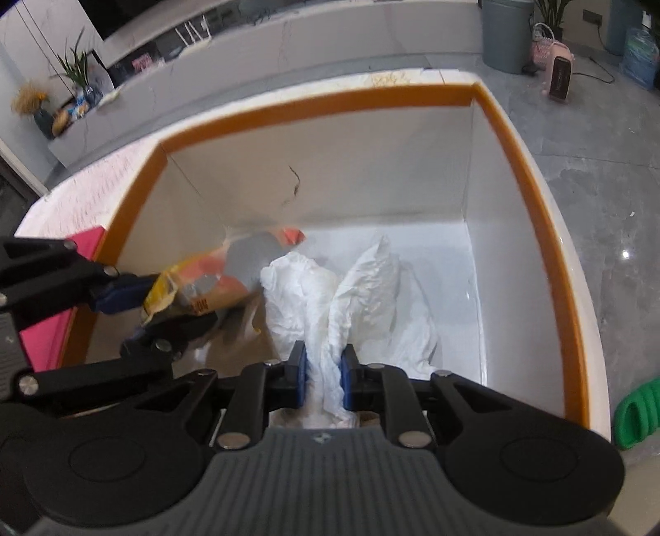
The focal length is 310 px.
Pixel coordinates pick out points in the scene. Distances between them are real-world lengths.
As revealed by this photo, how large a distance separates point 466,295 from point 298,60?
1.539 m

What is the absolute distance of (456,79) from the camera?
31.6 centimetres

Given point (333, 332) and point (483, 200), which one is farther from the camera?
point (483, 200)

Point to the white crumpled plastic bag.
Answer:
(363, 297)

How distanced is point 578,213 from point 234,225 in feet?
2.747

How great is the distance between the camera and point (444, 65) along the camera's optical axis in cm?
107.1

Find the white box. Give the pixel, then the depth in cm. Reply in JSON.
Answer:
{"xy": [474, 198], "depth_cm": 17.8}

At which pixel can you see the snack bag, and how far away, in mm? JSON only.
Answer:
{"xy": [214, 280], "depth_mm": 149}

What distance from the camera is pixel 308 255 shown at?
0.777 feet

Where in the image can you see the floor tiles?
(624,253)

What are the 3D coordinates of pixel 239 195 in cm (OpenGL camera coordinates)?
(-6.6, 6.4, -22.4)

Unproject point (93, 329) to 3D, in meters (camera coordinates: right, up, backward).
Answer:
(-0.126, -0.027, -0.131)

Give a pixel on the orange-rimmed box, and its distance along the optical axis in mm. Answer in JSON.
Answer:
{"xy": [532, 206], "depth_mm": 94}

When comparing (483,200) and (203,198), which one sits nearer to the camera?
(483,200)

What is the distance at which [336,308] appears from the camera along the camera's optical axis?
13.0cm

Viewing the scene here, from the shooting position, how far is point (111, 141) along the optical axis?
1626mm

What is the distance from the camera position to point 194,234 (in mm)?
225

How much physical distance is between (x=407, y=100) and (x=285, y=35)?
1.455m

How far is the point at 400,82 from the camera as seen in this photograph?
33.1 cm

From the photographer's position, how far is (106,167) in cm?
45.5

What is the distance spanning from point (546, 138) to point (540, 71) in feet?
1.954
